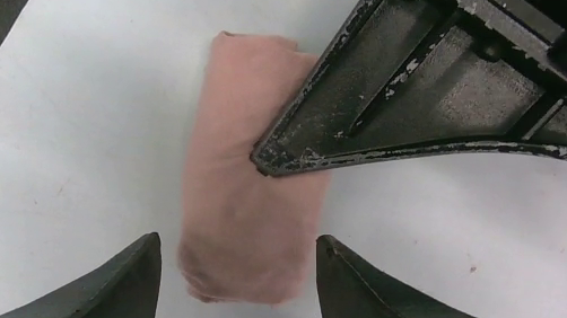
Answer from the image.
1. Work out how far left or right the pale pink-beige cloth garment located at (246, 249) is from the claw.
Right by 0.4 cm.
